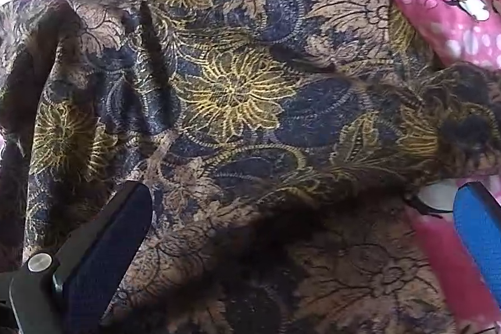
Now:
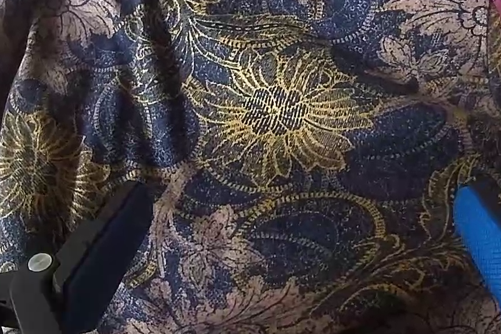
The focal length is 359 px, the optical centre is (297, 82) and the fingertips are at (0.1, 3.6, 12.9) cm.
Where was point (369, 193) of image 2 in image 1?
[296, 143]
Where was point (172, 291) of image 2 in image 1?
[157, 217]
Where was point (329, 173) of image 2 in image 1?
[269, 131]
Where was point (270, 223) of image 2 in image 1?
[226, 166]
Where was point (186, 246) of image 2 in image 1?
[168, 185]
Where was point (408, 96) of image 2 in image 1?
[323, 74]
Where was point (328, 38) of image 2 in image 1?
[270, 40]
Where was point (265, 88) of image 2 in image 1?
[224, 75]
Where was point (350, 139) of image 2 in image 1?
[280, 105]
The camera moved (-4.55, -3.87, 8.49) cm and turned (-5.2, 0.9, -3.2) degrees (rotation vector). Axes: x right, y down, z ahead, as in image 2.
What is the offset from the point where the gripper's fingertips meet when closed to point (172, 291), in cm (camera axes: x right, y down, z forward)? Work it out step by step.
Match in image 1: (157, 217)
Lens distortion: too large to triangulate
Depth by eye ~ 15.7 cm
Right of the camera ~ -6.5 cm
Down from the camera ~ 11.0 cm
Offset = (right, down, depth) - fingertips = (-6.5, 11.0, 15.7) - (0.1, 3.6, 12.9) = (-6.6, 7.4, 2.8) cm
Between the fingers? no
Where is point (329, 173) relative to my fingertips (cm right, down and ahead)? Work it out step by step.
Match in image 1: (269, 131)
Lens distortion: small
With the camera's turn undone = (269, 131) rotated by (5.2, -0.9, 3.2) degrees = (262, 96)
Parallax in y = 96 - 173 = -77 px
Pixels from centre = 96 - 82 = 14 px
Depth = (focal length * move down - pixels from centre * move ahead) / parallax = (359 * (-3.87) - 14 * 8.49) / (-77) = (-1389.33 - 118.86) / (-77) = -1508.19 / (-77) = 19.6 cm
Right of the camera = (x - centre x) * depth / focal length = (329 - 297) * 19.6 / 359 = 1.7 cm
Down from the camera = (y - centre y) * depth / focal length = (173 - 82) * 19.6 / 359 = 5.0 cm
Offset = (right, down, depth) - fingertips = (1.7, 5.0, 19.6) - (0.1, 3.6, 12.9) = (1.6, 1.4, 6.7) cm
Between the fingers? no
